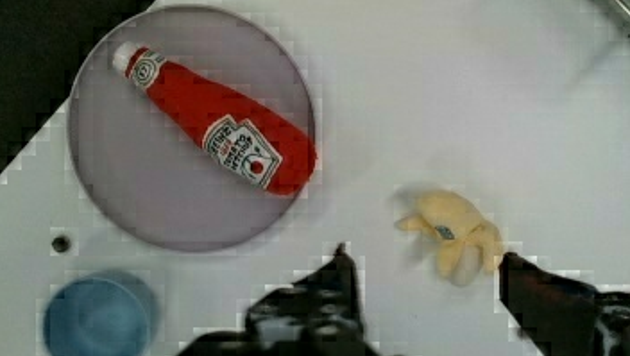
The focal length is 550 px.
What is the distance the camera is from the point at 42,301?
0.574 metres

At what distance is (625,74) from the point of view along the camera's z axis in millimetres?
573

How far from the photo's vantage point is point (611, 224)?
57.2 centimetres

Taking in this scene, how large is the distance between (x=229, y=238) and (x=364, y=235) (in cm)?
13.9

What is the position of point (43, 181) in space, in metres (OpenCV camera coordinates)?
(-0.277, 0.004, 0.569)

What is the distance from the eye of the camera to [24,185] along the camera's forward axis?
56.9cm

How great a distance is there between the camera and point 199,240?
57.2 cm

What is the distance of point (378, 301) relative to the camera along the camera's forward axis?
573 millimetres

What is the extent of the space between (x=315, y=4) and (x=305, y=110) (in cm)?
11.1

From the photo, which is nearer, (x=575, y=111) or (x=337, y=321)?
(x=337, y=321)

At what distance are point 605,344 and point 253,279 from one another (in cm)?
47.4

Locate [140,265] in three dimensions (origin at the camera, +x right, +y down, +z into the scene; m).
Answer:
(-0.180, 0.090, 0.572)

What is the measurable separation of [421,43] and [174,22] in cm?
25.5

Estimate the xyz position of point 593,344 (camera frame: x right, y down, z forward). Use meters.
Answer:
(0.064, 0.038, 0.126)

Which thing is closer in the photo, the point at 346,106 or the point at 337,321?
the point at 337,321

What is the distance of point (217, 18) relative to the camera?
573 millimetres

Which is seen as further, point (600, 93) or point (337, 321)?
point (600, 93)

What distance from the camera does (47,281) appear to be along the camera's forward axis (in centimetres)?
57.3

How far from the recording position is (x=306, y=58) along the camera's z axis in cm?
57.9

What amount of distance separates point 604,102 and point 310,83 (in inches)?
12.11

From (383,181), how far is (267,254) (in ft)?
0.469
